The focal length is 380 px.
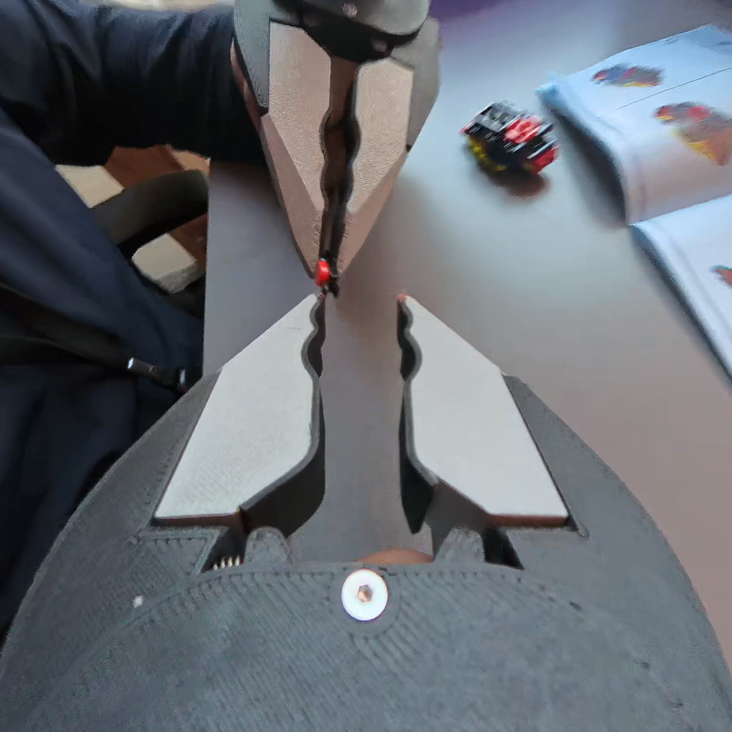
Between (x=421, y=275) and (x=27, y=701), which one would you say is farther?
(x=421, y=275)

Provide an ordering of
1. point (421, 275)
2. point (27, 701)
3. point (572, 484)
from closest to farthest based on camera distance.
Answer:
point (27, 701)
point (572, 484)
point (421, 275)

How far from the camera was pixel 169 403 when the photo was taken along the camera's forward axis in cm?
26.2

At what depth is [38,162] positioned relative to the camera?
0.240 m

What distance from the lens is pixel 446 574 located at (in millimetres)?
55

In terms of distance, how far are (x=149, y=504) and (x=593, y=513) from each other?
2.97 inches

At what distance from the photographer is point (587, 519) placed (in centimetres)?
6.6

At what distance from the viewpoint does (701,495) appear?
0.143 metres

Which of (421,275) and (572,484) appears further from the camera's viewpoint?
(421,275)

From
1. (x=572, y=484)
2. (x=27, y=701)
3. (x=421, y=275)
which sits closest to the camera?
(x=27, y=701)

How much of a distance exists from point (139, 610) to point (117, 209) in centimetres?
48.5

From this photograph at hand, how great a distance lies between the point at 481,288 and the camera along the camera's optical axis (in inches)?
7.80

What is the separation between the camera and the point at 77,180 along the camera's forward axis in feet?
5.075

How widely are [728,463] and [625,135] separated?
0.513 ft

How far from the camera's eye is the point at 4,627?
19.5cm

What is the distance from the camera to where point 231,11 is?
0.234 meters

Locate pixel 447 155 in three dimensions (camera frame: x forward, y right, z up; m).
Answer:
(0.240, 0.054, 0.141)

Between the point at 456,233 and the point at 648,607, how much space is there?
195mm

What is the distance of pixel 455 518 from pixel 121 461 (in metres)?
0.063

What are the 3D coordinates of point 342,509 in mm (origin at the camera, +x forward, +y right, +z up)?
(176, -11, -63)

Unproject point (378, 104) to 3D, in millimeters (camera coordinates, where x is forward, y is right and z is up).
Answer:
(152, 5, 111)

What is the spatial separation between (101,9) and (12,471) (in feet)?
1.103
